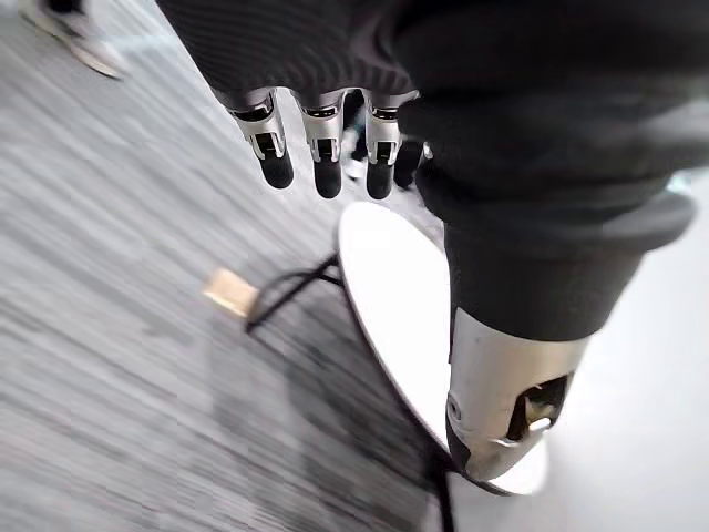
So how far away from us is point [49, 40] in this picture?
35.3in.

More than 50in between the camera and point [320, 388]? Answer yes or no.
No.

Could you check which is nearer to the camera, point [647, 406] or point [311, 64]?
Point [311, 64].

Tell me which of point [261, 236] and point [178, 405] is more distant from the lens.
Point [261, 236].

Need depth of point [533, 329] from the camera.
3.3in.

